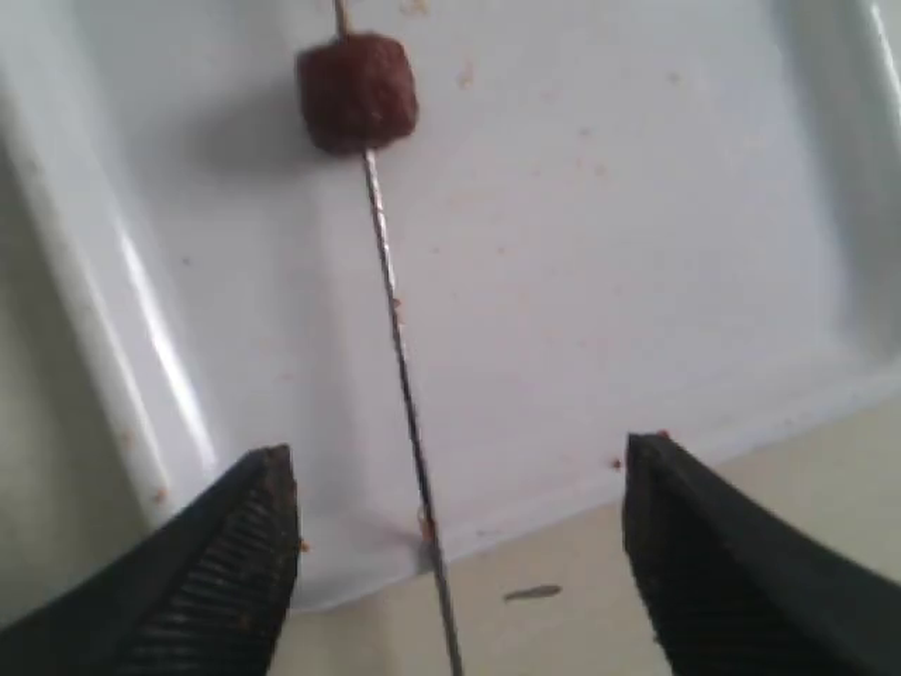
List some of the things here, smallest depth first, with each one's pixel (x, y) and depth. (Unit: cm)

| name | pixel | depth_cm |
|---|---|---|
| dark red food cube | [358, 90] | 13.7 |
| white tray | [608, 218] | 16.5 |

